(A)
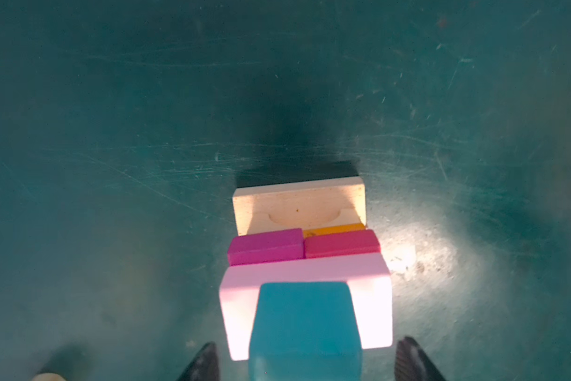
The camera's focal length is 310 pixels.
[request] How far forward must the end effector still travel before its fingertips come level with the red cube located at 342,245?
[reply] about 4.2 cm
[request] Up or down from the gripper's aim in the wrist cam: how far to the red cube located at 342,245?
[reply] 0.5 cm up
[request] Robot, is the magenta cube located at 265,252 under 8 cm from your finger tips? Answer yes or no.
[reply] yes
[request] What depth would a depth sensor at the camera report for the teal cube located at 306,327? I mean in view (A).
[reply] about 9.2 cm
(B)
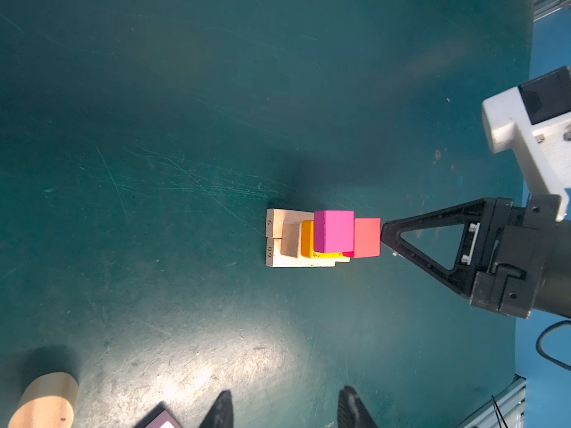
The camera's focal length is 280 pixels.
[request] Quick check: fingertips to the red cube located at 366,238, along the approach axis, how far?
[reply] about 14.2 cm
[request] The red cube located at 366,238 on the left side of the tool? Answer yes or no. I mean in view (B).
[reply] no
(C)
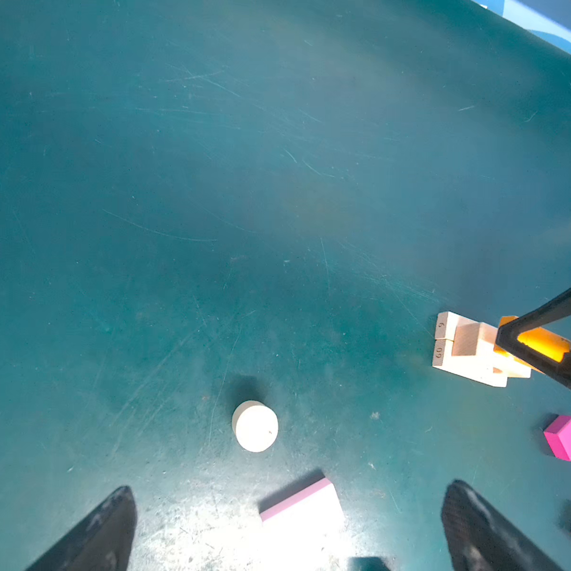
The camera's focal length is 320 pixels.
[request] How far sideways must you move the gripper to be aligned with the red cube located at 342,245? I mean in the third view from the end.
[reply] 1.6 cm right
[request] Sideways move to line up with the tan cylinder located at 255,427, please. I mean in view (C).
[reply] 2.1 cm left
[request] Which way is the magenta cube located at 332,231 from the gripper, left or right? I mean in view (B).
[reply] right
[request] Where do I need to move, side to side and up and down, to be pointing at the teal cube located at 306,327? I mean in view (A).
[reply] 0.1 cm right and 0.9 cm up
